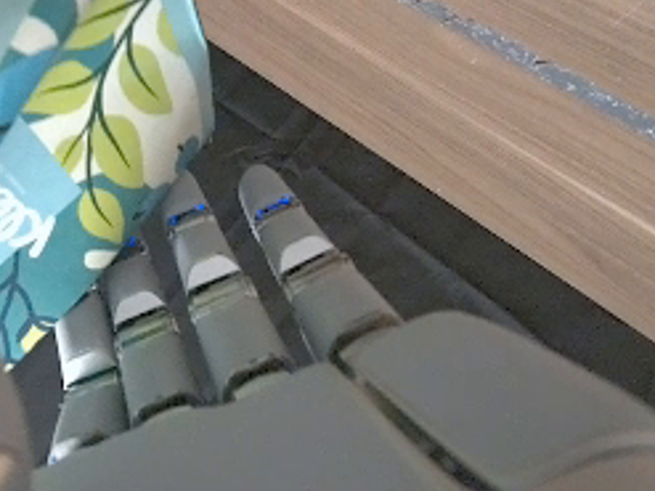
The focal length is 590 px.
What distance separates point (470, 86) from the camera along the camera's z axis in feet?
1.532

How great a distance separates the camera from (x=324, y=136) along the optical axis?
68.8 centimetres

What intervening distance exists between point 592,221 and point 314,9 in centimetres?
25.8

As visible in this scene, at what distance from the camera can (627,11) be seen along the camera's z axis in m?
0.338

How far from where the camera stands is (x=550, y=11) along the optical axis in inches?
14.43

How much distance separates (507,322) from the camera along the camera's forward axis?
63.4 centimetres

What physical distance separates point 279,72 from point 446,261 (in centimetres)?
25.0

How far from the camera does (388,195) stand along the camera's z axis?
2.201 ft

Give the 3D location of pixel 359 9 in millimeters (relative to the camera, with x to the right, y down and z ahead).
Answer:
(18, -161, 472)

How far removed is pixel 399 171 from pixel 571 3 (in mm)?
330

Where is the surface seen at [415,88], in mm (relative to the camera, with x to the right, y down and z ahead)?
(62, -114, 517)

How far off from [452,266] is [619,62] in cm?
30.5

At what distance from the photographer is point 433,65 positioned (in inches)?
18.63

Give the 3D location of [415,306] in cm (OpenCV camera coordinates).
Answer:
(7.8, 5.7, 64.3)

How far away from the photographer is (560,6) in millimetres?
358

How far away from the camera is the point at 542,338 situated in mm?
631

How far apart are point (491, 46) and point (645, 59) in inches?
3.44
